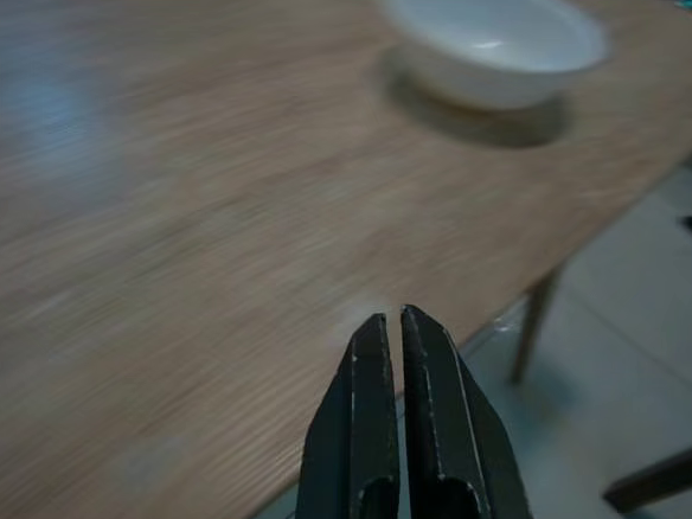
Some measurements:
1. depth from camera for the spot at (4,401)
Report lengths in millimeters. Format: JSON
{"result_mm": 169}
2. Compare the depth of the spot at (157,220) and the spot at (593,478). Which is farther? Format: JSON
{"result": "spot at (593,478)"}
3. depth from camera for the spot at (314,97)
Report lengths in millimeters. Format: JSON
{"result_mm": 305}
4. Give the depth of the spot at (76,350) relative to the camera. Report lengths in millimeters. Format: JSON
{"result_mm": 185}
5. How far is the spot at (157,299) from where the picture was taken in millimeters? Format: JSON
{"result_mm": 204}
